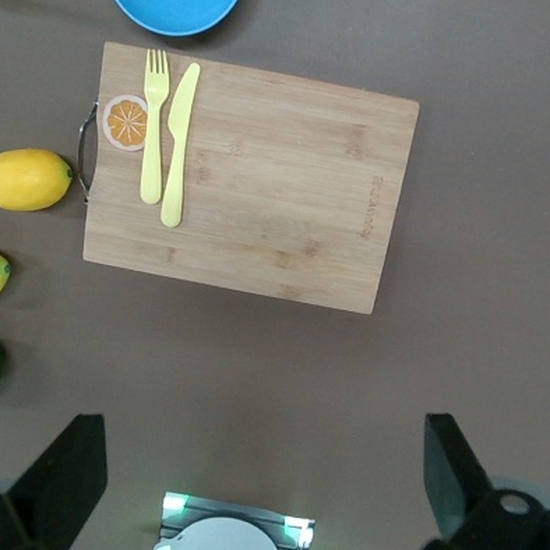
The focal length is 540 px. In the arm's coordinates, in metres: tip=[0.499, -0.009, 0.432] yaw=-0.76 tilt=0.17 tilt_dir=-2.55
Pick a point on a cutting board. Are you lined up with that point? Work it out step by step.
Cutting board: pixel (298, 159)
Spot straight below the gripper: (305, 178)
Offset right in the picture ≈ -0.008 m
Offset up in the picture ≈ 0.020 m
Picture right, in the arm's axes = (cos(yaw), sin(yaw)) = (cos(-0.76), sin(-0.76)) = (0.725, -0.689)
Picture up, in the arm's axes = (-sin(yaw), cos(yaw)) = (0.689, 0.725)
Move = offset right · picture right + offset up · picture up = -0.008 · (0.725, -0.689) + 0.020 · (0.689, 0.725) = (0.008, 0.020) m
New position = tip + move = (0.499, -0.009) + (0.008, 0.020) = (0.507, 0.011) m
Length of the move = √(0.008² + 0.020²) = 0.022 m
Lined up (within 0.02 m)? 0.022 ≥ 0.02, so no
